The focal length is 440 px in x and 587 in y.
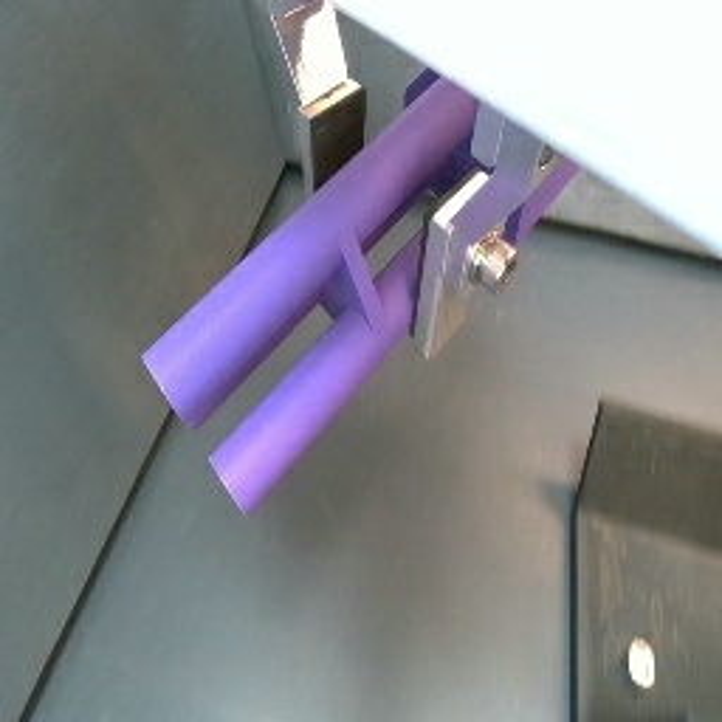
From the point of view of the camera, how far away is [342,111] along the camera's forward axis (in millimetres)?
146

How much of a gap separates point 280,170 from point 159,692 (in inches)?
9.69

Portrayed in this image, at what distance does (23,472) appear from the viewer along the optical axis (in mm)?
182

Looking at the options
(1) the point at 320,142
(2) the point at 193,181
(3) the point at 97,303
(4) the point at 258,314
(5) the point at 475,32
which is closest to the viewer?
(5) the point at 475,32

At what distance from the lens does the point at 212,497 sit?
217 mm

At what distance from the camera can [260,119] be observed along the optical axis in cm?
30.7

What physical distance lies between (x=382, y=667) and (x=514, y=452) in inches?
4.01

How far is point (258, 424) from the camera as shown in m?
0.119

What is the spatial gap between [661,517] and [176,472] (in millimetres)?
230

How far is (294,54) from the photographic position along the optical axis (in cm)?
13.3

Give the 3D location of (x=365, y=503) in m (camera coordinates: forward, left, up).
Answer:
(0.215, -0.006, -0.051)

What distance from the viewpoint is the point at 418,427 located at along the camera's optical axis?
23.3 centimetres

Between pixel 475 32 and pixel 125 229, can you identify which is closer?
pixel 475 32

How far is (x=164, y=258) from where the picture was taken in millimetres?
241

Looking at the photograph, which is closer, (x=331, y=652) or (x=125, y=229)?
(x=331, y=652)

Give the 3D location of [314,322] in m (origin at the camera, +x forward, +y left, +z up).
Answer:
(0.265, 0.023, 0.018)

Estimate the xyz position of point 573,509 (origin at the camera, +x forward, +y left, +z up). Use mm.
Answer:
(208, -105, -52)

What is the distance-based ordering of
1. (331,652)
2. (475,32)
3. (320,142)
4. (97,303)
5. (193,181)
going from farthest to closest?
(193,181) → (97,303) → (331,652) → (320,142) → (475,32)

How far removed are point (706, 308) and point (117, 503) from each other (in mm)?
337

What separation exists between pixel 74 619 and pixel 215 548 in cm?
6.3

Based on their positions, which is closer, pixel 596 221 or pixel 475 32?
pixel 475 32

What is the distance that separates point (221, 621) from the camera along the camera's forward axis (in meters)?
0.192

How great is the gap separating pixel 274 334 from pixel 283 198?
0.210 metres
